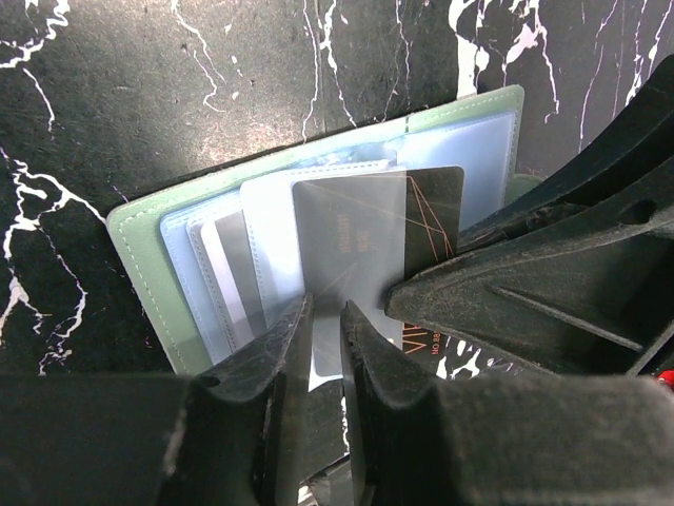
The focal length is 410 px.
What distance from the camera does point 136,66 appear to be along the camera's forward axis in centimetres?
10.1

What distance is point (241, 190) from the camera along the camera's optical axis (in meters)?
0.125

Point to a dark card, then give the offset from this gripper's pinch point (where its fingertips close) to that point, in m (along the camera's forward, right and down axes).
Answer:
[434, 206], offset (-0.015, 0.036, -0.035)

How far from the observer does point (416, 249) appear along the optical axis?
5.60 inches

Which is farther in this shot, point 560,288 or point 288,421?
point 560,288

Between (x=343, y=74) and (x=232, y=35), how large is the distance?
37mm

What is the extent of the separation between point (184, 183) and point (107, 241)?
0.087ft

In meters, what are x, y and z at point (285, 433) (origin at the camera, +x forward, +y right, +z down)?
(0.073, -0.008, 0.032)

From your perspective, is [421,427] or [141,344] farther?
[141,344]

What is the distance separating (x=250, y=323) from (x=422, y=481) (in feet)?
0.383

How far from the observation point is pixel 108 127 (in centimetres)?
10.3

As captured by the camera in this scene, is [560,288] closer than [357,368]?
No

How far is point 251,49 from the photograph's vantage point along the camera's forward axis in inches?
4.46

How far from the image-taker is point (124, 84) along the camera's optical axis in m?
0.101

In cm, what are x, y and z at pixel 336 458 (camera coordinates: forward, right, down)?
(21.7, 0.4, 10.7)

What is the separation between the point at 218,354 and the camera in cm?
14.6

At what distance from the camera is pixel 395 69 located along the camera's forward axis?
0.140 meters
